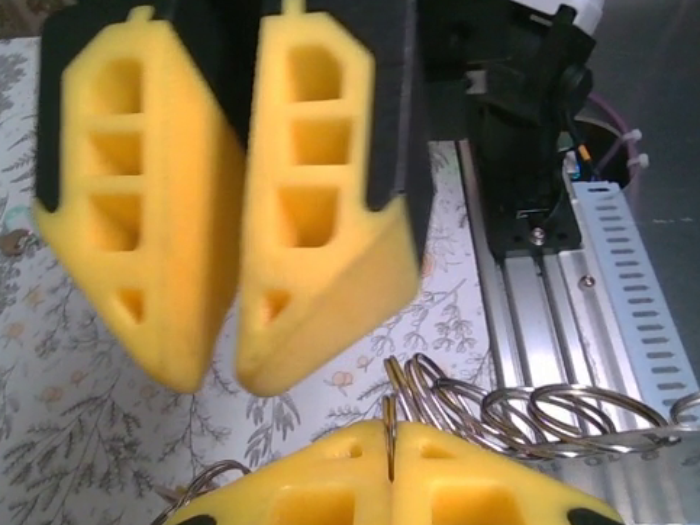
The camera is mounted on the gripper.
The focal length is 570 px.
The nearer to the camera, of the point at (447, 472) and the point at (103, 308), is the point at (447, 472).
The additional distance from the camera to the point at (89, 502), beyond the point at (155, 271), is 266 mm.
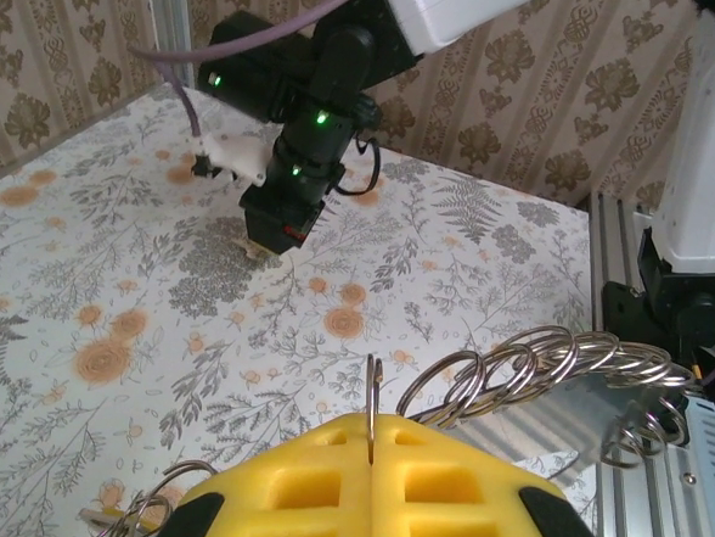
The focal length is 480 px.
The nearer to the camera, of the point at (574, 205) and the point at (123, 464), is the point at (123, 464).
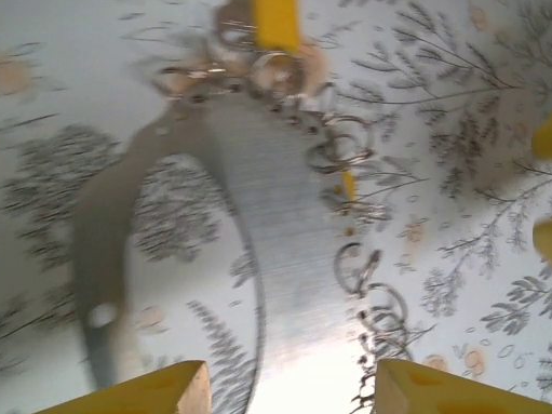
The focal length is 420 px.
The nearer to the camera, of the point at (462, 31) and the point at (364, 235), is the point at (364, 235).
